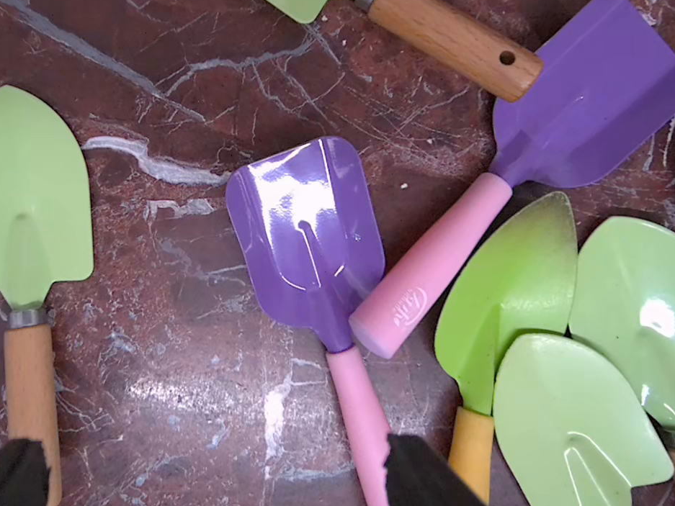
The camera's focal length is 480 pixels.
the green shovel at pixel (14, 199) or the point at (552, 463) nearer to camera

green shovel at pixel (14, 199)

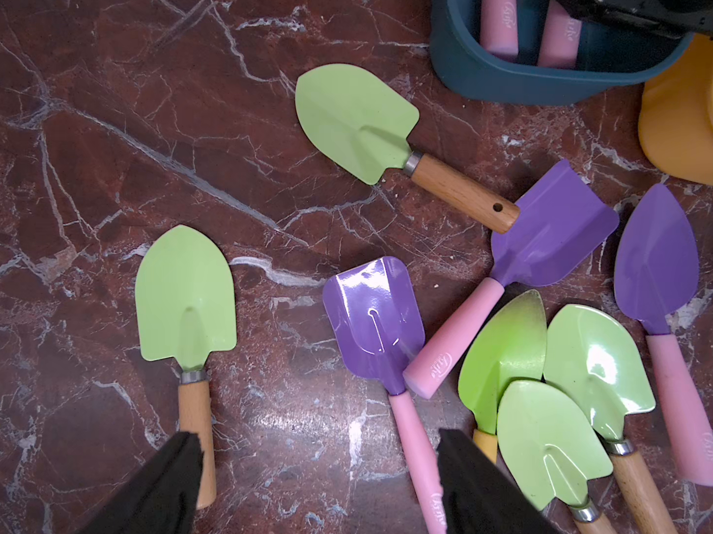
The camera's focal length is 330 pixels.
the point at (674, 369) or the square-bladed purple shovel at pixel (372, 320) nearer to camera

square-bladed purple shovel at pixel (372, 320)

